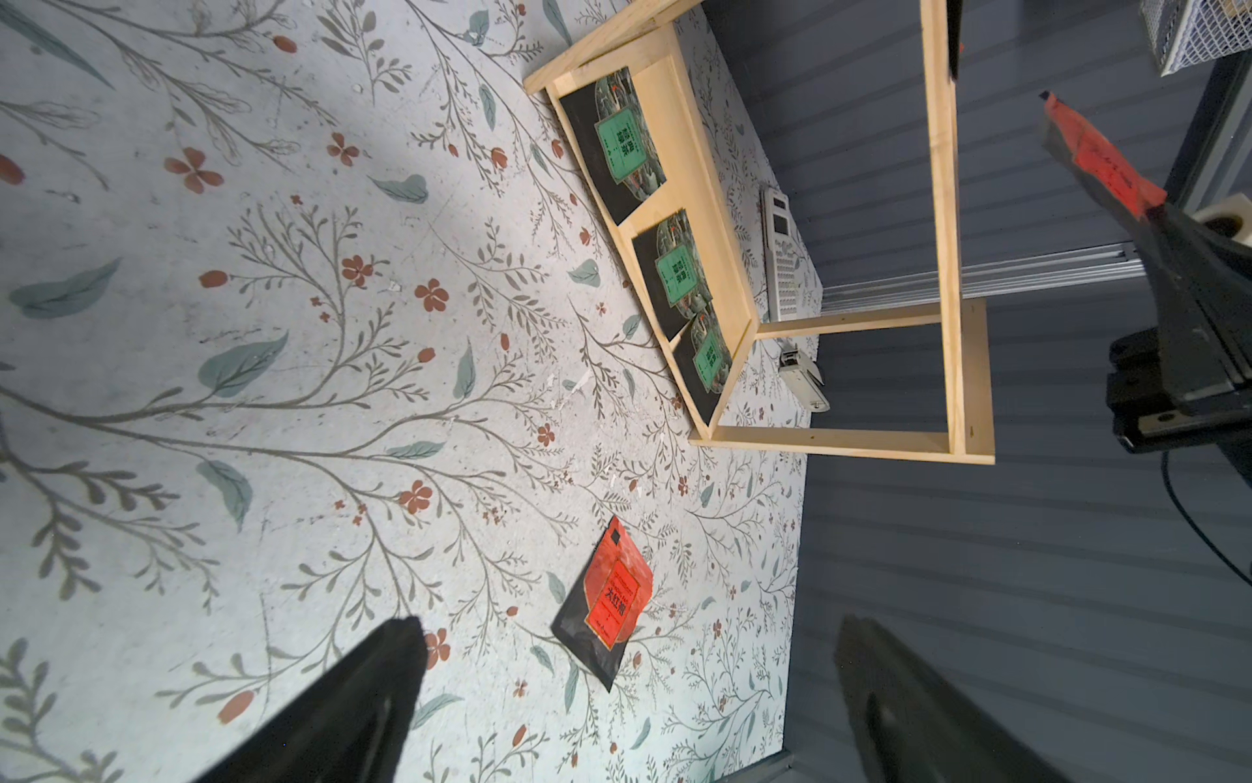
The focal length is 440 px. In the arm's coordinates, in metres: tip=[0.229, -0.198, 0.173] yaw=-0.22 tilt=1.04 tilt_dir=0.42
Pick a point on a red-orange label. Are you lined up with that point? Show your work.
Red-orange label: at (606, 618)
Spot straight below the gripper: (327, 535)
Gap right in the picture ≈ 0.180 m
Gap up in the picture ≈ -0.088 m
Picture right, in the arm's axes = (cos(yaw), sin(yaw)) = (cos(-0.22), sin(-0.22)) = (0.976, -0.218)
Picture up, in the arm's axes = (-sin(yaw), cos(yaw)) = (0.218, 0.976)
Move = gap right × picture right + gap up × picture up = 0.180 × (0.976, -0.218) + (-0.088) × (0.218, 0.976) = (0.156, -0.125) m
New position = tip + move = (0.229, -0.198) + (0.156, -0.125) = (0.385, -0.323) m
Length of the move = √(0.156² + (-0.125)²) = 0.200 m
Lined up (within 0.02 m)? 0.200 ≥ 0.02, so no
